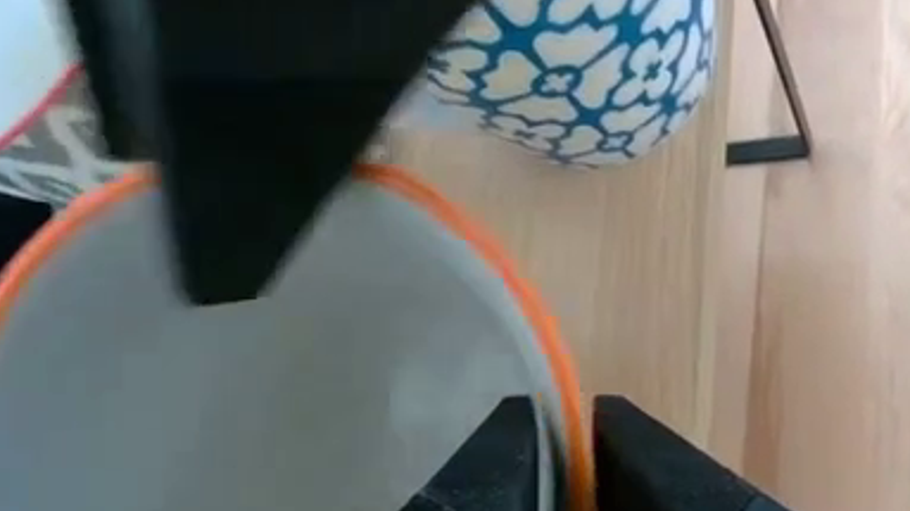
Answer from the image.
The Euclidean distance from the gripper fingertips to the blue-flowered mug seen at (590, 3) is 3.3 in.
